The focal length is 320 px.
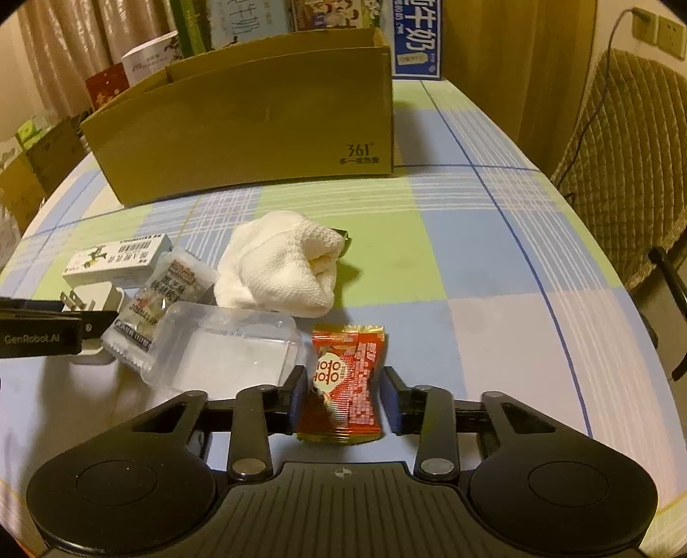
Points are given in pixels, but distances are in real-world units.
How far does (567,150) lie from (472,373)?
31.76 inches

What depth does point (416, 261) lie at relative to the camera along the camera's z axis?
0.735 ft

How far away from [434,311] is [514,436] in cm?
13.6

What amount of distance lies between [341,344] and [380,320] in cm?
4.3

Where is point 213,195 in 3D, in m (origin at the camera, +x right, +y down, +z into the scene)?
(-0.139, -0.107, 0.309)

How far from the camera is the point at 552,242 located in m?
0.23

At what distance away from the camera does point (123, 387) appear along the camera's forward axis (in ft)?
0.57

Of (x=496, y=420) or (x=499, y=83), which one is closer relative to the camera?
(x=496, y=420)

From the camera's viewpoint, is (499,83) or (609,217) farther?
(499,83)

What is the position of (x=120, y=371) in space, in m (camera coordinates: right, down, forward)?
(-0.159, 0.053, 0.182)

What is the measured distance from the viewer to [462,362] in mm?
172

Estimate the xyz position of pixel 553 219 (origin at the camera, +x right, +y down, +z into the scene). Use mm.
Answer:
(193, -71, 244)

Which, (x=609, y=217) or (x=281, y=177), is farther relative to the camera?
(x=609, y=217)

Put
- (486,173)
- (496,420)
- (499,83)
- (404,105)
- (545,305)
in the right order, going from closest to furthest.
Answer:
(496,420) < (545,305) < (486,173) < (404,105) < (499,83)

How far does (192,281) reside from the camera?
196 millimetres

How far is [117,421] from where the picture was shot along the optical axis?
15.9 centimetres

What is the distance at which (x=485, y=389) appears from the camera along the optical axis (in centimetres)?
16.0

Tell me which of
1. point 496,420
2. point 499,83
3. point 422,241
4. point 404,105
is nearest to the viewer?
point 496,420

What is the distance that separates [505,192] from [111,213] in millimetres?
458

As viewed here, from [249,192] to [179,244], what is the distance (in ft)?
0.29

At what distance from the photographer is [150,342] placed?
16.4 cm

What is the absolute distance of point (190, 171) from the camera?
29.0 centimetres

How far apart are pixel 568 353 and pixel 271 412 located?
0.588ft
